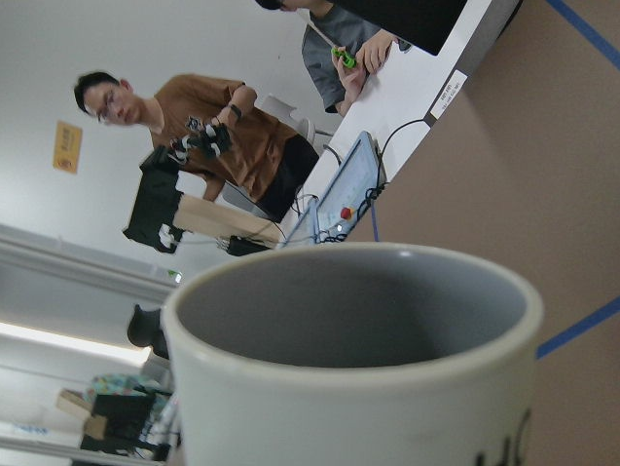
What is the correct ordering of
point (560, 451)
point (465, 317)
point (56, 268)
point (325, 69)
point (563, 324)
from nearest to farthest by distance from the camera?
point (465, 317) < point (560, 451) < point (563, 324) < point (56, 268) < point (325, 69)

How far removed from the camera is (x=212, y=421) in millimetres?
82

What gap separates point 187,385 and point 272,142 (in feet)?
6.15

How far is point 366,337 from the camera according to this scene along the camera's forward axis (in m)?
0.15

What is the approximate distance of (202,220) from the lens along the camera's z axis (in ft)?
5.49

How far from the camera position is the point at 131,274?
36.85 inches

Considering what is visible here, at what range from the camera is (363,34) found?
4.670 ft

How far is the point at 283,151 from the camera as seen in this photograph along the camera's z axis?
1908 millimetres

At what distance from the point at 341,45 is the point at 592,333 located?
130.0 cm

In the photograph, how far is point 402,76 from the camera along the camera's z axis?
112.4cm

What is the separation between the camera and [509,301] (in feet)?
0.36

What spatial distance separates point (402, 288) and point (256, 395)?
7.7 centimetres

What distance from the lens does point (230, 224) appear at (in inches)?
66.72

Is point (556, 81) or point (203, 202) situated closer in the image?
point (556, 81)

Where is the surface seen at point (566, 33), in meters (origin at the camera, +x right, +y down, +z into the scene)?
(0.275, -0.213, 0.478)

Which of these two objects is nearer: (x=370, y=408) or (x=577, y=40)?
(x=370, y=408)

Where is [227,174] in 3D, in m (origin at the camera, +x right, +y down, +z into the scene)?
(-0.370, -0.264, 2.012)

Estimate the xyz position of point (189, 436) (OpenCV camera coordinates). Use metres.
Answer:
(-0.024, 0.041, 0.091)

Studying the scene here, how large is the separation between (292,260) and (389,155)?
3.067 feet

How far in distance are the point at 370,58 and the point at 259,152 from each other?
2.480ft

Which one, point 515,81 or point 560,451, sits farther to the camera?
point 515,81

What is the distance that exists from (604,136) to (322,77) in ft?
4.22

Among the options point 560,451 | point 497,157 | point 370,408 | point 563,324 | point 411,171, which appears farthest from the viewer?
point 411,171
